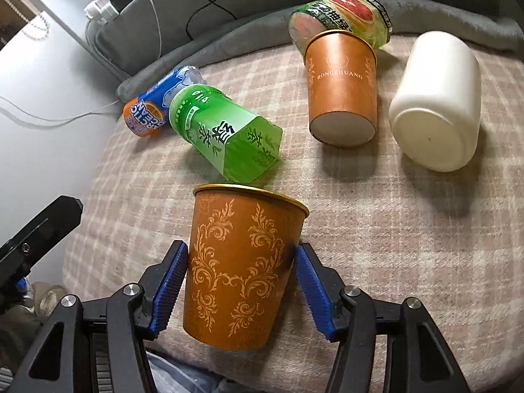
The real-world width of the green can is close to 0.052m.
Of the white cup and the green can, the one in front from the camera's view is the white cup.
